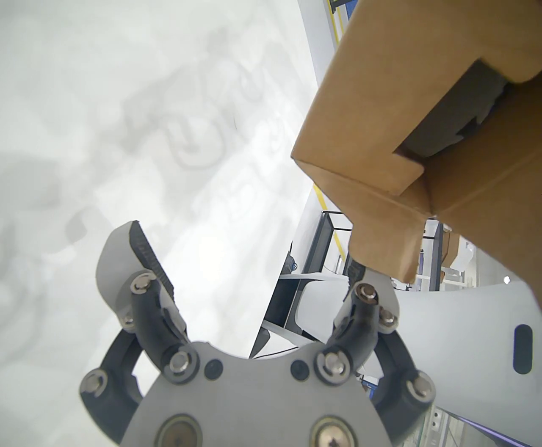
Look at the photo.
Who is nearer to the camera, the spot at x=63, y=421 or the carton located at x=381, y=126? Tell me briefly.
The carton located at x=381, y=126, it seems.
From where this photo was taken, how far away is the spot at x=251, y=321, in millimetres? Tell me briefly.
Close to 383mm.
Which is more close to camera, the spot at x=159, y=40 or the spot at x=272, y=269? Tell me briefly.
It looks like the spot at x=159, y=40 is nearer.
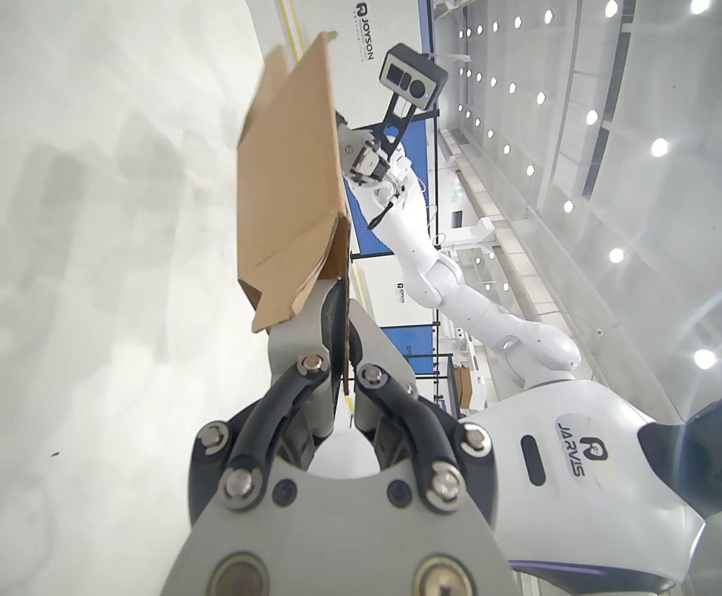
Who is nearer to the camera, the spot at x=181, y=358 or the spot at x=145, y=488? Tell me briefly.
The spot at x=145, y=488, it seems.
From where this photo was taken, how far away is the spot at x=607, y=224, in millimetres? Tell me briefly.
Close to 3587mm.
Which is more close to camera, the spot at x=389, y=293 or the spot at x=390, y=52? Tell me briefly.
It looks like the spot at x=390, y=52 is nearer.
